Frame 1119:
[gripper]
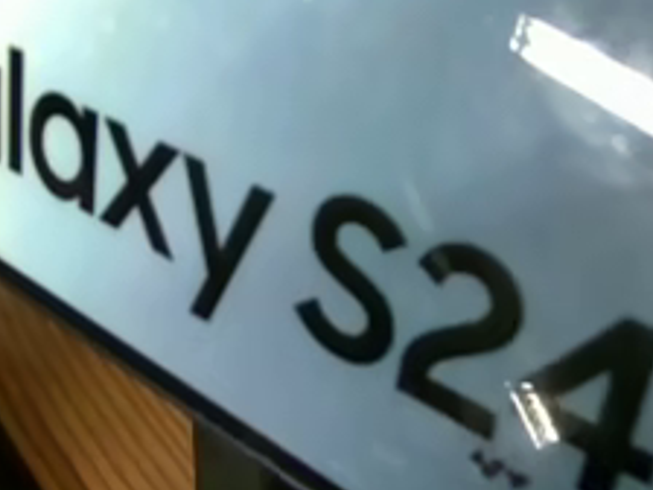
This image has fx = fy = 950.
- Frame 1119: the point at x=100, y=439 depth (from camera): 0.384 meters
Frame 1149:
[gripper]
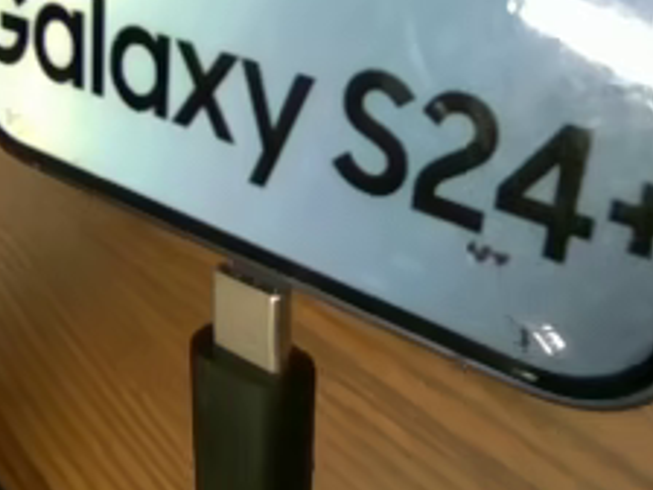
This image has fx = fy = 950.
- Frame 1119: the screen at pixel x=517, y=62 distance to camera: 0.042 meters
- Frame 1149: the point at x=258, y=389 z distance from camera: 0.084 meters
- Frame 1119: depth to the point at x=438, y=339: 0.047 meters
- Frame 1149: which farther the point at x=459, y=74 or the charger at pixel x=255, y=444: The charger at pixel x=255, y=444
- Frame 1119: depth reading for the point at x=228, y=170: 0.053 meters
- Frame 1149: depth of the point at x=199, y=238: 0.080 meters
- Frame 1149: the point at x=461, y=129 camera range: 0.062 meters
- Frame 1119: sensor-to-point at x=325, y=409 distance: 0.053 meters
